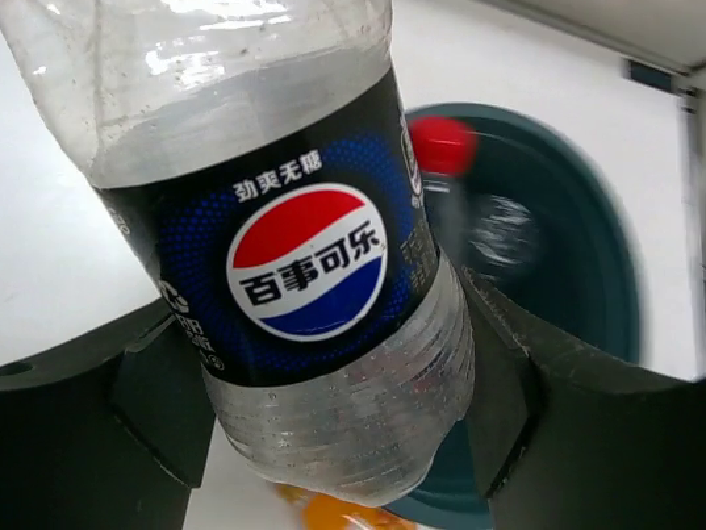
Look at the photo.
### Tell me how wide the black-capped dark-label bottle at (289,253) is.
A. 4.2 in
B. 1.9 in
C. 9.2 in
B

